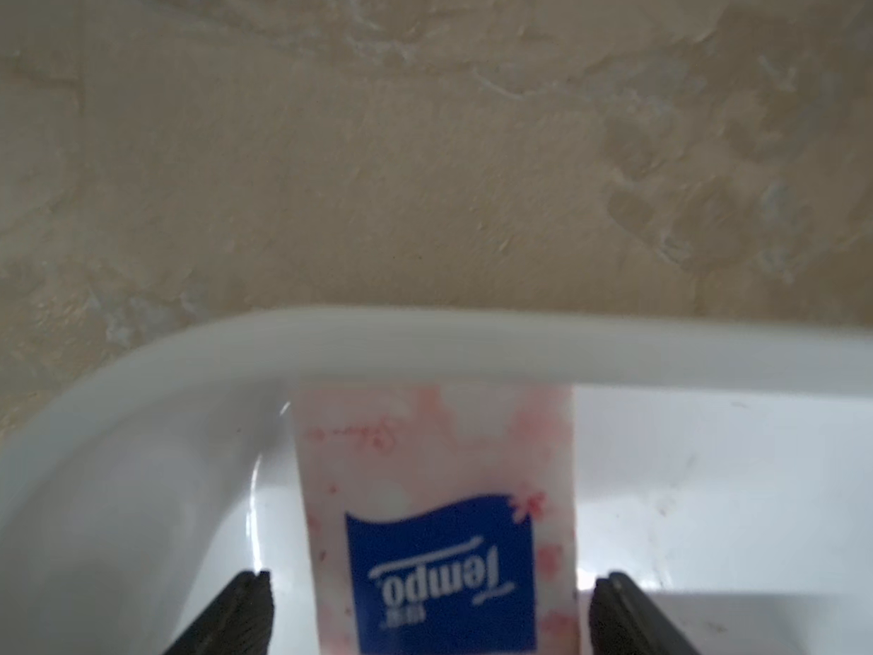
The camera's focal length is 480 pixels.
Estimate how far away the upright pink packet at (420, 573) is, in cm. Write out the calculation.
True size: about 4.5 cm
Endpoints: (314, 578), (574, 568)
Apparent size = sqrt((574 - 314)^2 + (578 - 568)^2) = 260 px
Distance from the camera = focal length * true size / apparent size = 480 * 4.5 / 260 = 8.3 cm
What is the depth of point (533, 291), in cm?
10.5
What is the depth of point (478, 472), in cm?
7.9
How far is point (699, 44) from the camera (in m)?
0.095
